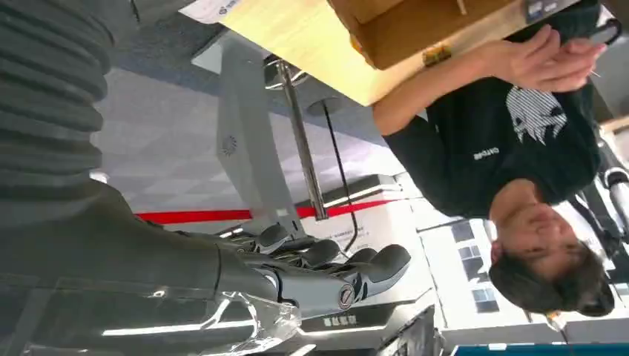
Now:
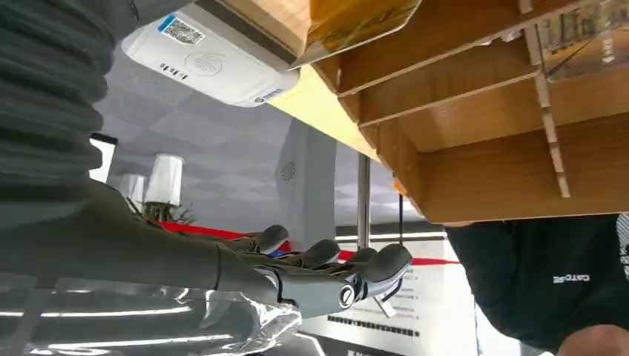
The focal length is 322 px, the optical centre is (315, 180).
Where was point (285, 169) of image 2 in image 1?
[226, 144]
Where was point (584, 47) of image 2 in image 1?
out of view
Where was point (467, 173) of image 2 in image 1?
[397, 25]
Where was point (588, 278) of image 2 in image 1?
[498, 150]
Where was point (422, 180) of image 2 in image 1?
[366, 42]
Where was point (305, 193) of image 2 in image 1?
[253, 161]
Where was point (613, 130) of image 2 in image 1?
out of view
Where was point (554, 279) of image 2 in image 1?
[474, 156]
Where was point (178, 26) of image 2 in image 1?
out of view
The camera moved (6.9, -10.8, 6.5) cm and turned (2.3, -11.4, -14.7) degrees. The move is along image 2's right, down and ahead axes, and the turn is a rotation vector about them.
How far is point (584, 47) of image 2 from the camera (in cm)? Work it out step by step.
In image 1: out of view, so can't triangulate
Estimated depth ≈ 17.2 cm
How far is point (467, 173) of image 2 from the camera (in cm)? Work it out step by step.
In image 1: (397, 25)
Lens distortion: small
Without the rotation = (397, 25) rotated by (-2.3, 11.4, 14.7) degrees = (506, 64)
Shift in y = 64 - 173 = -109 px
Pixels from centre = 64 - 180 = -116 px
Depth = (focal length × move down - pixels from centre × move ahead) / shift = (322 × (-10.8) - (-116) × 6.5) / (-109) = (-3477.6 - (-754)) / (-109) = -2723.6 / (-109) = 25.0 cm
